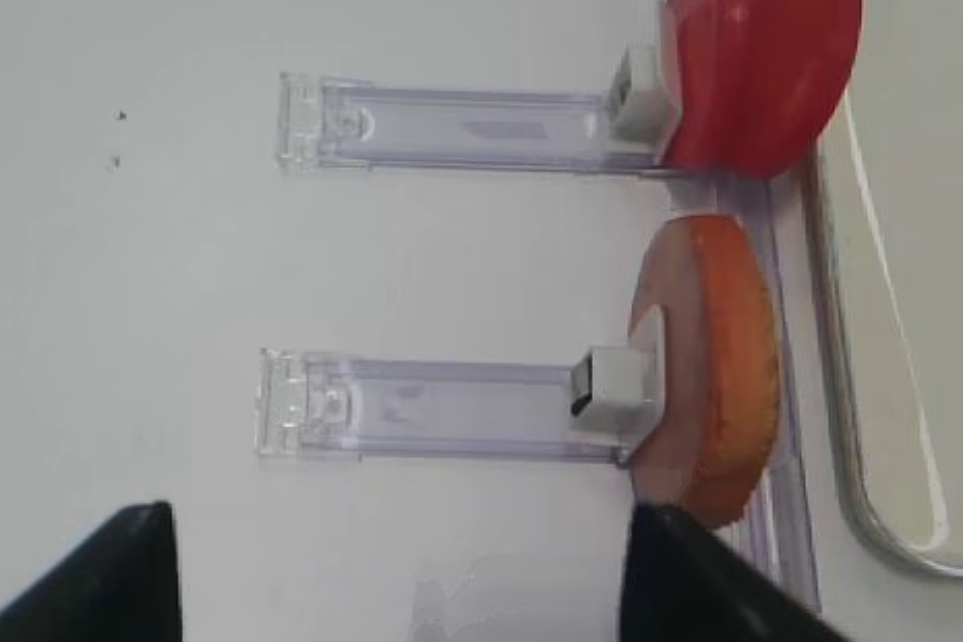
[INFO] the tomato slices at 765,56 horizontal offset from tool tip (mm; positive means left): -126
[INFO] Camera frame vertical offset sign from the gripper's centerline for the tomato slices at 765,56: up
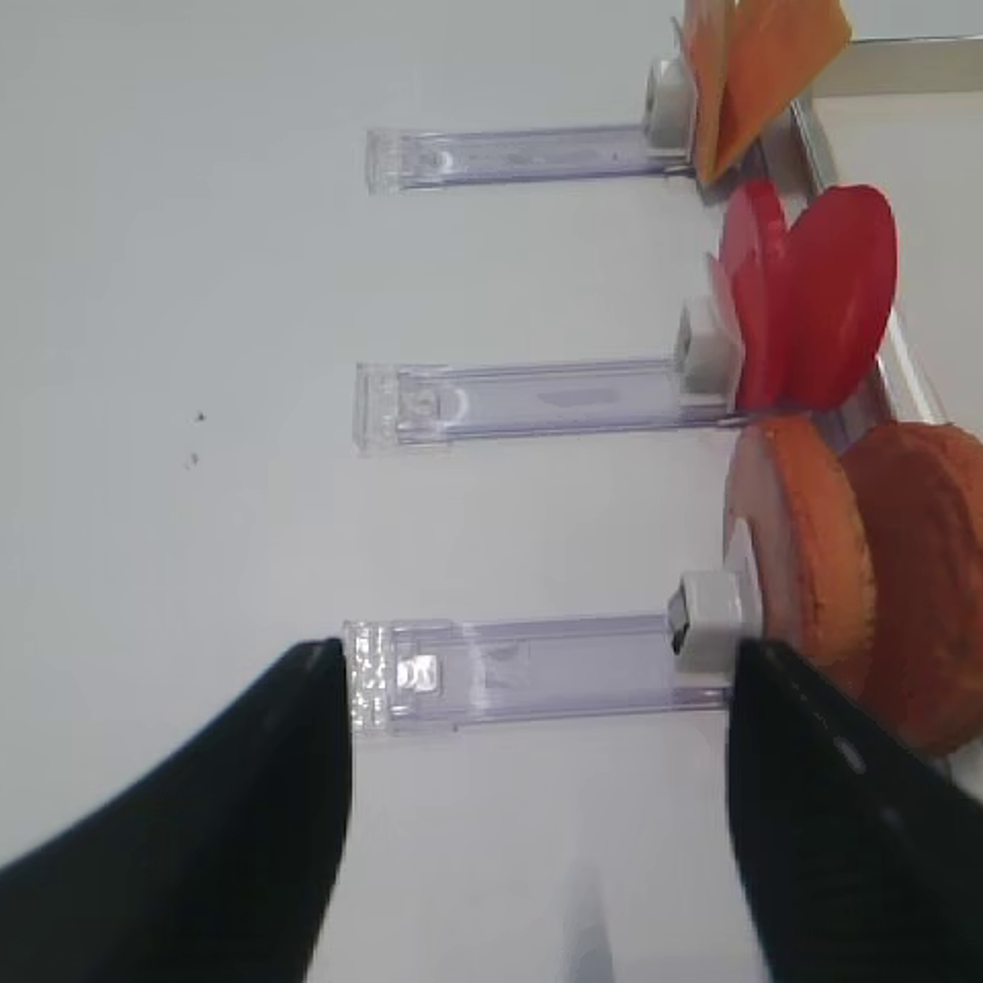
[INFO] the buns at 902,574 horizontal offset from tool tip (mm; count left as positive): -103
